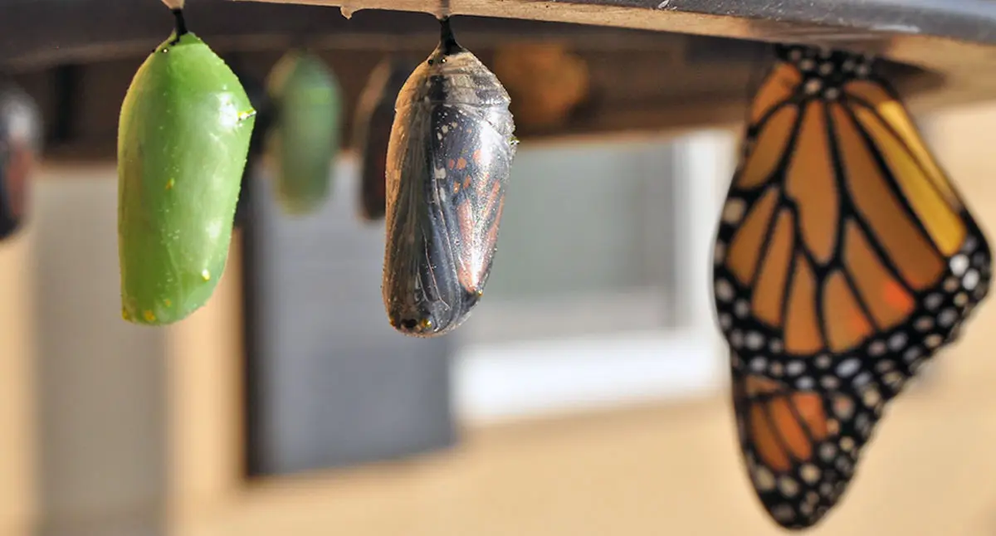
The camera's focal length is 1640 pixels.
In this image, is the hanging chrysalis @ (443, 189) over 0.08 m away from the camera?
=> yes
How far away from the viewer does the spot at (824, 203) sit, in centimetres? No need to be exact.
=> 19 cm
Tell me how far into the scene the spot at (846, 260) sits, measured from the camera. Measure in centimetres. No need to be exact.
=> 19 cm
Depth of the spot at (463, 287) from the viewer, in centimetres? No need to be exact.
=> 15 cm
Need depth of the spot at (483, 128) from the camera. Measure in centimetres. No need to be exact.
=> 15 cm
